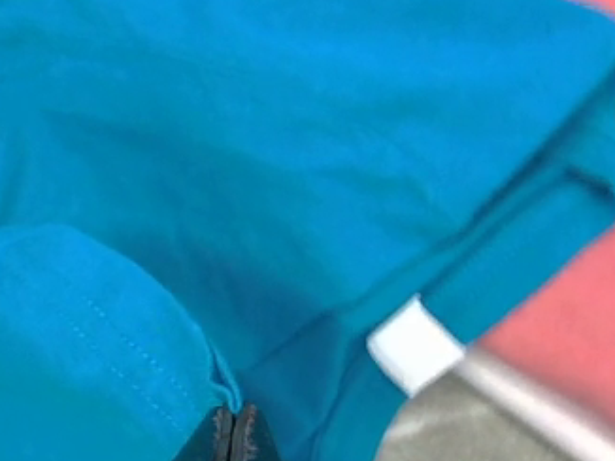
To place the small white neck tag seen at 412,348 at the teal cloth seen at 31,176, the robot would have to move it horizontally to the left in the image.
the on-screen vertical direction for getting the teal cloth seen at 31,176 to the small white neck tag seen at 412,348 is down
